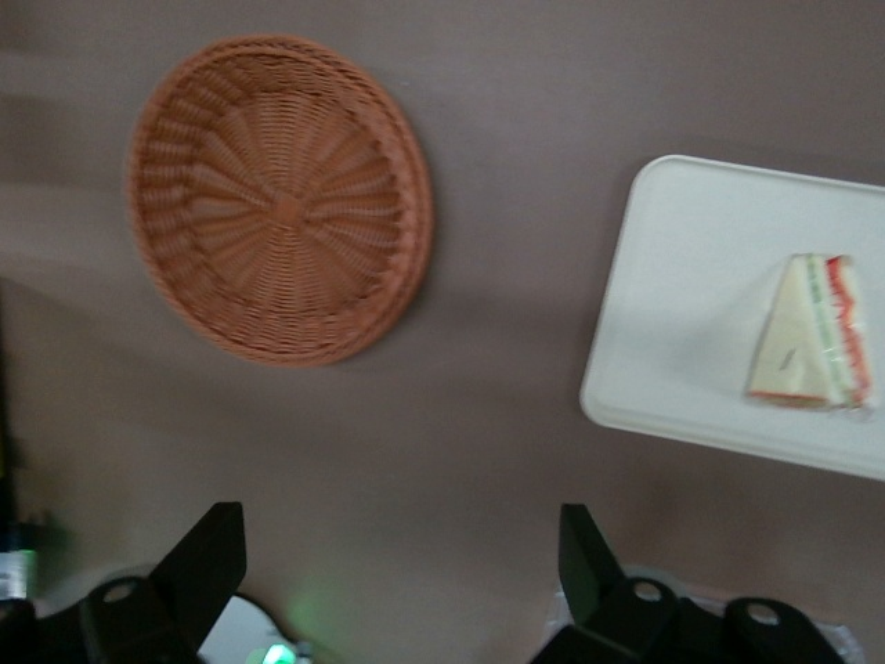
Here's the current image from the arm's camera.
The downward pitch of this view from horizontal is 73°.
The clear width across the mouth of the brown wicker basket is 10.8 in.
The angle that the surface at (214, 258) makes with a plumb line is 86°.
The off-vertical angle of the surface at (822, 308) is 89°.
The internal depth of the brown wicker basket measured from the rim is 1.8 in.
